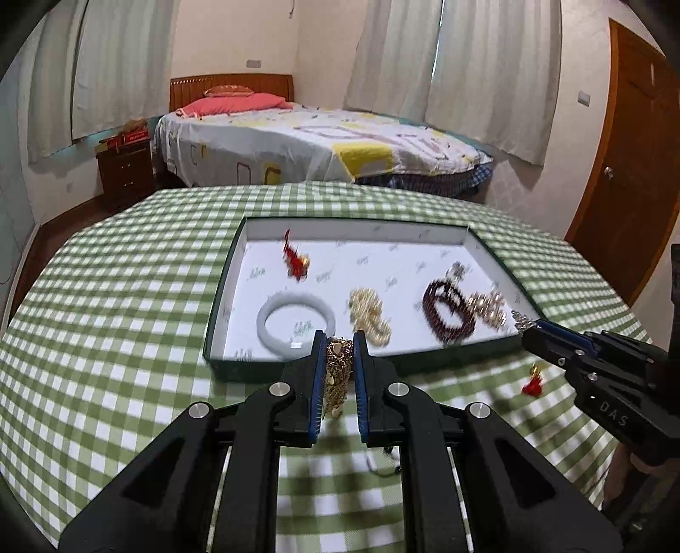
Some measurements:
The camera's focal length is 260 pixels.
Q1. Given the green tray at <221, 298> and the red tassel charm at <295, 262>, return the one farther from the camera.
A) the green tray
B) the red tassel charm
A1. B)

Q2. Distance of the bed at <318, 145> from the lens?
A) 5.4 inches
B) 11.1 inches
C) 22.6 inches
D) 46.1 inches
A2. C)

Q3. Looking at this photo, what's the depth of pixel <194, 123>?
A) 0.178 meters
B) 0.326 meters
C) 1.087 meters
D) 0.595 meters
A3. C)

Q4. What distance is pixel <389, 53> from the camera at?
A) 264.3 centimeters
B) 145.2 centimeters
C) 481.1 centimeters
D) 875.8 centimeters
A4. B)

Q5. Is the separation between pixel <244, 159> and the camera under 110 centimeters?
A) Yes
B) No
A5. A)

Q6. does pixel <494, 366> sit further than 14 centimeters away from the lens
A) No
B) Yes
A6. B)

